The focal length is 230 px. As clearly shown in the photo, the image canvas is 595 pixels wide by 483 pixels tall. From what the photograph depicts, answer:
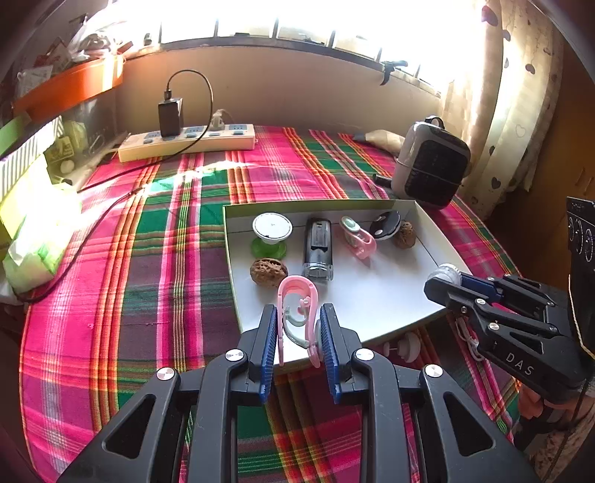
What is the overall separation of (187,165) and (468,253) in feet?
1.499

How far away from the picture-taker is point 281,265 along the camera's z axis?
18.1cm

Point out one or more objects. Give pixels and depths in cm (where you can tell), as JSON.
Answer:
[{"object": "plaid cloth", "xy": [156, 290], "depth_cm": 17.0}, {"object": "black lighter", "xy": [318, 245], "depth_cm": 20.3}, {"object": "pink clip", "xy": [298, 316], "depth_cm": 11.6}, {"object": "walnut", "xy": [269, 271], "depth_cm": 17.4}, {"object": "white knob", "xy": [407, 346], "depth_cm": 15.5}, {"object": "white cable", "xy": [469, 338]}]

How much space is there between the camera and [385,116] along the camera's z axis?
0.545 m

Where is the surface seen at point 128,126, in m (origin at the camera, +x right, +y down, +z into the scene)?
(-0.423, -0.316, 0.389)

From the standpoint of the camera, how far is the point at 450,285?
0.452 feet

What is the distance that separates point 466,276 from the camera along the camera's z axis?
14.7cm

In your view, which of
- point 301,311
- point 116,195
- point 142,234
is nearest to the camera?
point 301,311

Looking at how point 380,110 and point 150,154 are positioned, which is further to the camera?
point 380,110

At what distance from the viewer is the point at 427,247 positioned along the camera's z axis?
0.263 metres

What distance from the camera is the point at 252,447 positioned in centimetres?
10.9

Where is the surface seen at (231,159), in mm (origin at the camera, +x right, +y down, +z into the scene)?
(-104, -147, 331)

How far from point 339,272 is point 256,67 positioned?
0.508m

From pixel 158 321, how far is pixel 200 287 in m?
0.047

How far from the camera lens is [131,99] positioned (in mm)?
345

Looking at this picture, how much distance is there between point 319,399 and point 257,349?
0.097 m

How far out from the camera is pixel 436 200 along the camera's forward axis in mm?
317

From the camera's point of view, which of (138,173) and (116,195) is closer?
(116,195)
